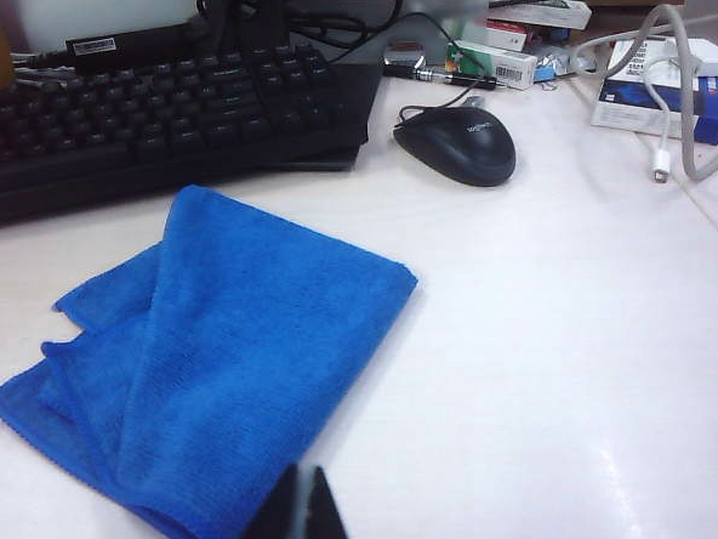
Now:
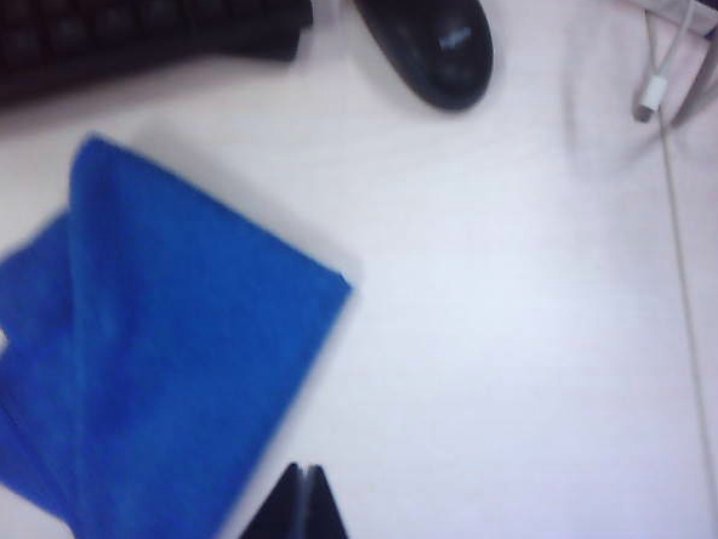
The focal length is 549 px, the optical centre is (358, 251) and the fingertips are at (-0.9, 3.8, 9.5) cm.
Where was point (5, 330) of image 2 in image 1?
[82, 326]
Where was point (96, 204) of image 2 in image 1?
[189, 222]
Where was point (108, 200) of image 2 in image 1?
[200, 218]
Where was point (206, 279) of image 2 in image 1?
[282, 271]
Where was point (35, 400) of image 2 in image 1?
[98, 369]
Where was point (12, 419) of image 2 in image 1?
[71, 385]
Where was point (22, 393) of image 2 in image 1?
[86, 365]
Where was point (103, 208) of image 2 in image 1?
[195, 221]
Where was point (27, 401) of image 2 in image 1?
[89, 371]
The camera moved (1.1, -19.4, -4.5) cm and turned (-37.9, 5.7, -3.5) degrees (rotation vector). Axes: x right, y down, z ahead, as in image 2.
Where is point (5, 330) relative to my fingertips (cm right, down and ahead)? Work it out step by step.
Match in image 1: (82, 326)
Lens distortion: small
With the camera's turn undone = (82, 326) rotated by (37.9, -5.7, 3.5) degrees = (-37, -101)
Shift in y = -101 - 330 = -431 px
Pixels from centre = -101 - 251 = -352 px
Depth = (focal length · move down - pixels from centre · move ahead) / shift = (549 · (-19.4) - (-352) · (-4.5)) / (-431) = (-10650.6 - 1584) / (-431) = -12234.6 / (-431) = 28.4 cm
Right of the camera = (x - centre x) · depth / focal length = (5 - 358) · 28.4 / 549 = -18.3 cm
Down from the camera = (y - centre y) · depth / focal length = (330 - 251) · 28.4 / 549 = 4.1 cm
From the fingertips = (right, down, depth) - fingertips = (-18.3, 4.1, 28.4) - (-0.9, 3.8, 9.5) = (-17.4, 0.3, 18.9) cm
Between the fingers? no
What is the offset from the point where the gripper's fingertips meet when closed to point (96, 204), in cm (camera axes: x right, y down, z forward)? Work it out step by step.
Match in image 1: (189, 222)
Lens distortion: small
With the camera's turn undone = (189, 222) rotated by (37.9, -5.7, 3.5) degrees = (72, -258)
Shift in y = -258 - 204 = -462 px
Pixels from centre = -258 - 251 = -509 px
Depth = (focal length · move down - pixels from centre · move ahead) / shift = (549 · (-19.4) - (-509) · (-4.5)) / (-462) = (-10650.6 - 2290.5) / (-462) = -12941.1 / (-462) = 28.0 cm
Right of the camera = (x - centre x) · depth / focal length = (96 - 358) · 28.0 / 549 = -13.4 cm
Down from the camera = (y - centre y) · depth / focal length = (204 - 251) · 28.0 / 549 = -2.4 cm
From the fingertips = (right, down, depth) - fingertips = (-13.4, -2.4, 28.0) - (-0.9, 3.8, 9.5) = (-12.5, -6.2, 18.5) cm
Between the fingers? no
